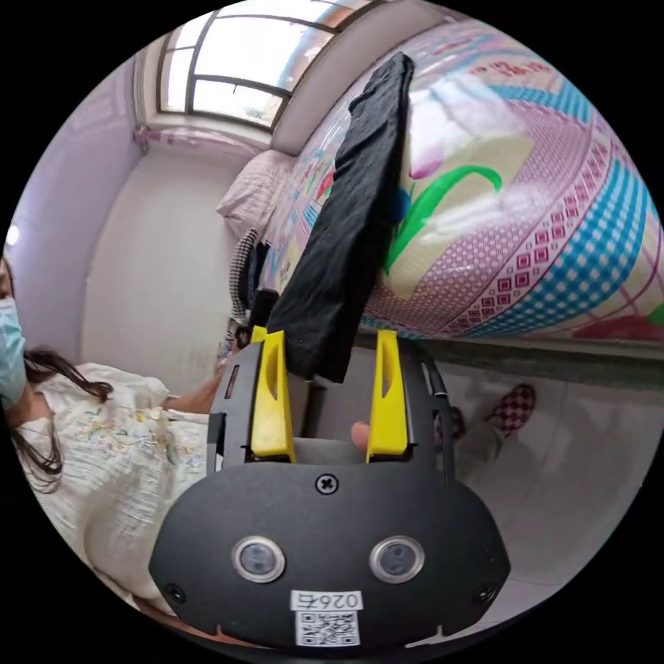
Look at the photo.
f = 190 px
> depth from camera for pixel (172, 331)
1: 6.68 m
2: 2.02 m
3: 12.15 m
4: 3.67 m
2: 2.02 m
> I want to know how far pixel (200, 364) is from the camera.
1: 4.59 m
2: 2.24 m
2: 2.24 m
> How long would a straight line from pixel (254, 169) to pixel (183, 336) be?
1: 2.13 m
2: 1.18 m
1: 2.13 m
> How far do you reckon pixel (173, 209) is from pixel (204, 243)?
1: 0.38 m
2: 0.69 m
2: 0.69 m
